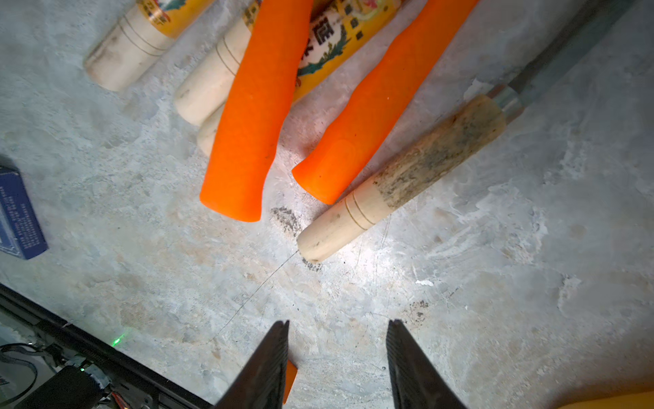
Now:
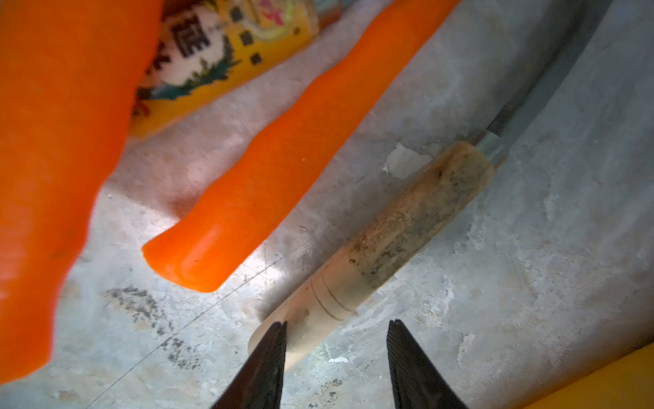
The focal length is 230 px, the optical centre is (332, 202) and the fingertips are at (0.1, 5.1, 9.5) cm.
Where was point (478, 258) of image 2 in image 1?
[578, 190]
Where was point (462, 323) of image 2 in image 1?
[560, 263]
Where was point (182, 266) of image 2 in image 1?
[312, 180]
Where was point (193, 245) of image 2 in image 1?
[318, 166]
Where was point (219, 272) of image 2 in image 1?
[334, 188]
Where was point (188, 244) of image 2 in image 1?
[315, 165]
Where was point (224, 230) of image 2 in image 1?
[338, 155]
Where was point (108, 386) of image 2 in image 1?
[270, 275]
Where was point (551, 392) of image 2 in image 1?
out of view
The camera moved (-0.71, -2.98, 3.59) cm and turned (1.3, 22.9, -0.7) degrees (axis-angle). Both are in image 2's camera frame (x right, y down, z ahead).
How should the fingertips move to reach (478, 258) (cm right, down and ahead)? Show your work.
In image 1: (578, 190)
Lens distortion: small
Without the rotation = (578, 190) rotated by (-1.3, -22.9, 0.7) degrees = (434, 199)
Disparity in y = 199 - 258 = -59 px
Pixels from centre = 199 - 202 = -3 px
Depth = (focal length * move down - pixels from centre * move ahead) / disparity = (230 * (-2.98) - (-3) * 3.59) / (-59) = (-685.4 - (-10.77)) / (-59) = -674.63 / (-59) = 11.4 cm
Right of the camera ≈ 7.2 cm
Down from the camera ≈ 2.6 cm
Offset = (right, down, depth) - fingertips = (7.2, 2.6, 11.4) - (0.1, 5.1, 9.5) = (7.1, -2.5, 1.9) cm
Would closing now pinch that exact spot? no
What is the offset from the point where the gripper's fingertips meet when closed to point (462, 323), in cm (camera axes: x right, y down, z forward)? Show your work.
In image 1: (560, 263)
Lens distortion: small
Without the rotation = (560, 263) rotated by (-1.3, -22.9, 0.7) degrees = (424, 255)
Disparity in y = 255 - 323 = -68 px
Pixels from centre = 255 - 202 = 53 px
Depth = (focal length * move down - pixels from centre * move ahead) / disparity = (230 * (-2.98) - 53 * 3.59) / (-68) = (-685.4 - 190.27) / (-68) = -875.67 / (-68) = 12.9 cm
Right of the camera ≈ 7.2 cm
Down from the camera ≈ 6.4 cm
Offset = (right, down, depth) - fingertips = (7.2, 6.4, 12.9) - (0.1, 5.1, 9.5) = (7.1, 1.3, 3.4) cm
Would closing now pinch that exact spot? no
